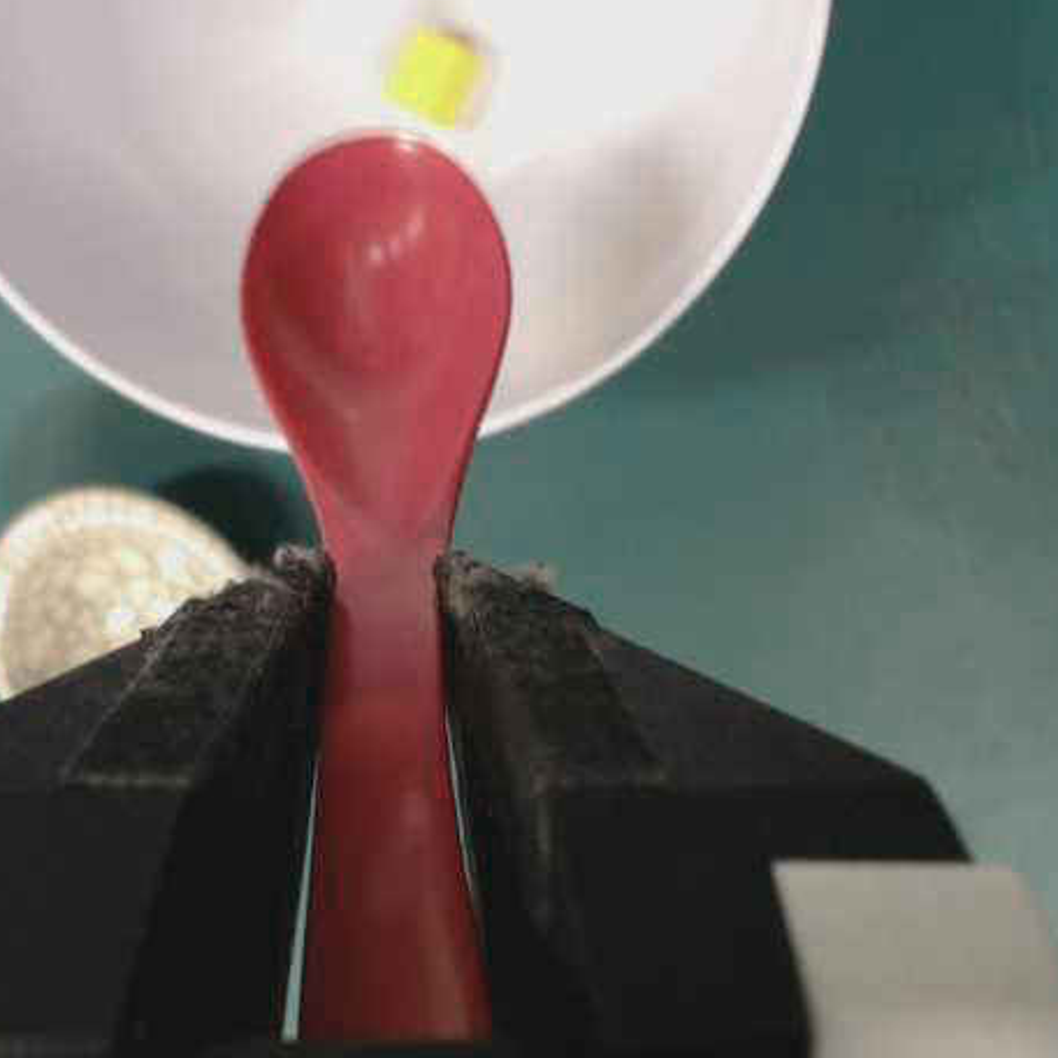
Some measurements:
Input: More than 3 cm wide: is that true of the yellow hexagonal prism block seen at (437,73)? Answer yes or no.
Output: no
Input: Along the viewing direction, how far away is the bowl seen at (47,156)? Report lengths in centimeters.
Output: approx. 27.1 cm
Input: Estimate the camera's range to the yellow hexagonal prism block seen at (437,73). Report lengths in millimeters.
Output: approx. 276 mm
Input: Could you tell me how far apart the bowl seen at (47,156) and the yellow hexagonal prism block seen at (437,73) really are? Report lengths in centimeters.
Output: approx. 7.2 cm
